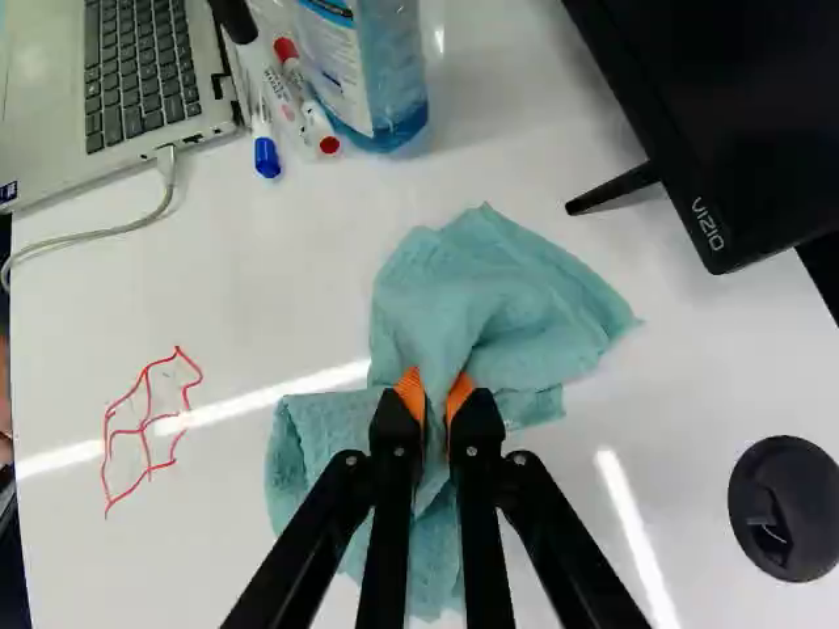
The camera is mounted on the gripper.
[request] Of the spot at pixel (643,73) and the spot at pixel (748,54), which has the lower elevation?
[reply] spot at pixel (643,73)
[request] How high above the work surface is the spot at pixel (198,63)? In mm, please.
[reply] 15
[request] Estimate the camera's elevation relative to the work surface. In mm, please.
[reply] 216
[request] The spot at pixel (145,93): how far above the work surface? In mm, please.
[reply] 16
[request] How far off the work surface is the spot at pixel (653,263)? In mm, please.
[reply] 0
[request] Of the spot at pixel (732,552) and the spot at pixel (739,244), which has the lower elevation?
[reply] spot at pixel (732,552)
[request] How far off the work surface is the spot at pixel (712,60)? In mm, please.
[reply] 97
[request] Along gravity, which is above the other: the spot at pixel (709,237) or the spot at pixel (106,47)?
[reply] spot at pixel (709,237)
